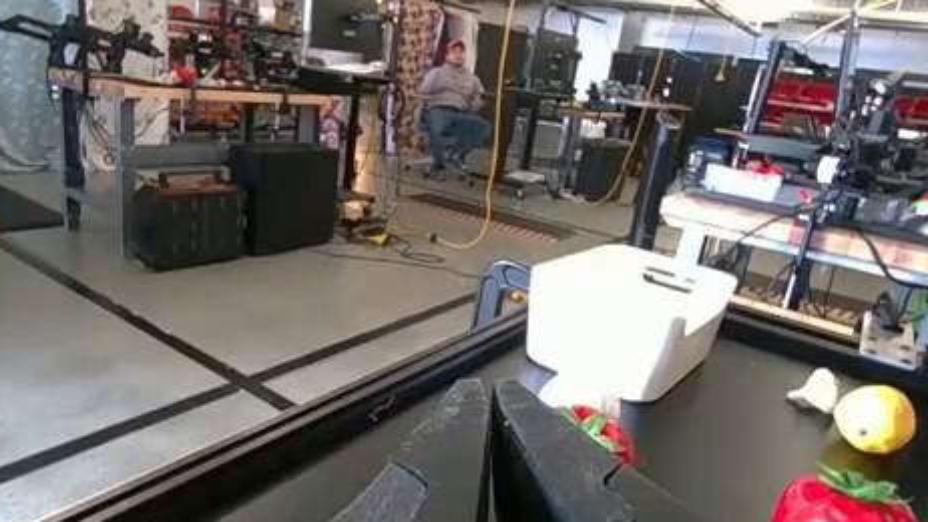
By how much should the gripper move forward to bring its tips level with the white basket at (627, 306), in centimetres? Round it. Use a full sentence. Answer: Looking down the gripper's axis, the fingertips are behind the white basket at (627, 306) by 39cm.
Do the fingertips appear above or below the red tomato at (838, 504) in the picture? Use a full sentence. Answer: The fingertips appear above the red tomato at (838, 504) in the picture.
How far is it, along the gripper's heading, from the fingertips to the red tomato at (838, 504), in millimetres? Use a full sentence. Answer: The approach depth from the fingertips to the red tomato at (838, 504) is about 175mm.
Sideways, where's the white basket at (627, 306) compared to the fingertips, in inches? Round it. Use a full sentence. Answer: Compared with the fingertips, the white basket at (627, 306) sits off to the side by 6in to the right.
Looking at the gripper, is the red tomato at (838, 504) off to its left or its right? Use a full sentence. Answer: The red tomato at (838, 504) is positioned to the gripper's right.
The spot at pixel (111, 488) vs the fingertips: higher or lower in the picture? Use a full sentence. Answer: The spot at pixel (111, 488) is lower in the picture.
